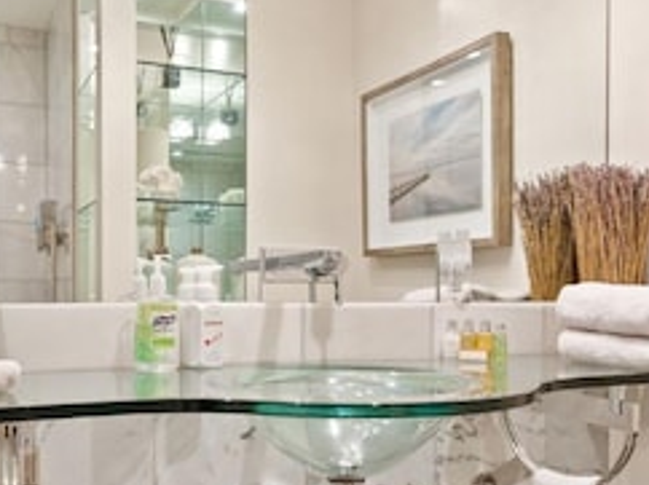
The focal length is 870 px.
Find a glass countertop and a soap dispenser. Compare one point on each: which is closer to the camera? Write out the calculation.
Glass countertop: at (146, 395), depth ≈ 122.5 cm
Soap dispenser: at (154, 320), depth ≈ 141.6 cm
Comparison: 122.5 < 141.6
Closer to the camera: glass countertop
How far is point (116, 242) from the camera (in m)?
1.59
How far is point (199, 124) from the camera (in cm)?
171.4
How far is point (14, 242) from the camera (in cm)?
149.1
